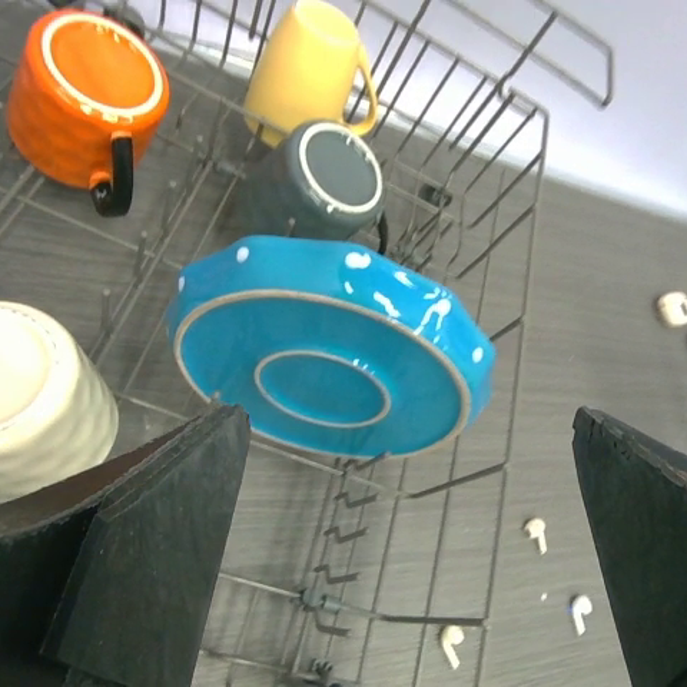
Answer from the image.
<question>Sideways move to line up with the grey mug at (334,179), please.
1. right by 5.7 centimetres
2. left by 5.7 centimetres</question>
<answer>2.</answer>
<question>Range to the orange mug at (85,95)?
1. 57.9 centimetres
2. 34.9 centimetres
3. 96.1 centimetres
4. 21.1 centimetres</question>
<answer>2.</answer>
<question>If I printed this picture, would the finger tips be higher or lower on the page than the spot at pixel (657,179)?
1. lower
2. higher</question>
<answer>1.</answer>
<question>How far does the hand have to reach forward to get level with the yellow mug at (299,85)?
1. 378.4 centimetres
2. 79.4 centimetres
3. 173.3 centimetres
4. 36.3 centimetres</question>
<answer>4.</answer>
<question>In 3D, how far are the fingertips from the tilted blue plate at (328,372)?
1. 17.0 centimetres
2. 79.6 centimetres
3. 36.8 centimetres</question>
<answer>1.</answer>
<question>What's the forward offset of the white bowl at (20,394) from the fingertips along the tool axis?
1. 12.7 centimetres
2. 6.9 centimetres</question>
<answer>2.</answer>
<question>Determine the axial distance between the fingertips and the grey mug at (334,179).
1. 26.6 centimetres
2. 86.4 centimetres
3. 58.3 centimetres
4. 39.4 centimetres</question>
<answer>1.</answer>
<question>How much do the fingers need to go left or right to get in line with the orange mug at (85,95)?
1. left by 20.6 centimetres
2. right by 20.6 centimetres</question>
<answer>1.</answer>
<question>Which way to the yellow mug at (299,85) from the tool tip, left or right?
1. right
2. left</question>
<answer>2.</answer>
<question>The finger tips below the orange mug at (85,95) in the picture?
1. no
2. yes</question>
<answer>2.</answer>
